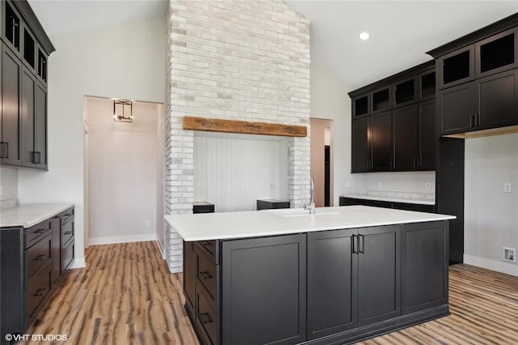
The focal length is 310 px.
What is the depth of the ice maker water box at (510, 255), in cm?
383.6
